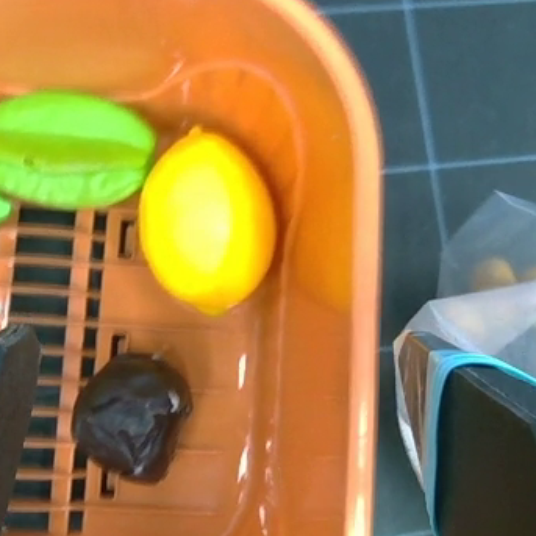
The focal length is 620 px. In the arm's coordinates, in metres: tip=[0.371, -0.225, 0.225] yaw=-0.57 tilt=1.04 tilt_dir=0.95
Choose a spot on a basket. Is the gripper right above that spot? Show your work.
Basket: pixel (330, 299)
Spot straight below the gripper: (194, 359)
Error right in the picture: about 0.043 m
Error up in the picture: about 0.018 m
Picture right, in the arm's axes = (cos(yaw), sin(yaw)) = (cos(-0.57), sin(-0.57)) = (0.842, -0.540)
Picture up, in the arm's axes = (-sin(yaw), cos(yaw)) = (0.540, 0.842)
Move = error right * picture right + error up * picture up = 0.043 * (0.842, -0.540) + 0.018 * (0.540, 0.842) = (0.046, -0.008) m
Target = tip + move = (0.371, -0.225) + (0.046, -0.008) = (0.417, -0.233) m
Length of the move = sqrt(0.046^2 + (-0.008)^2) = 0.047 m
Lined up (within 0.02 m)? 0.047 >= 0.02, so no
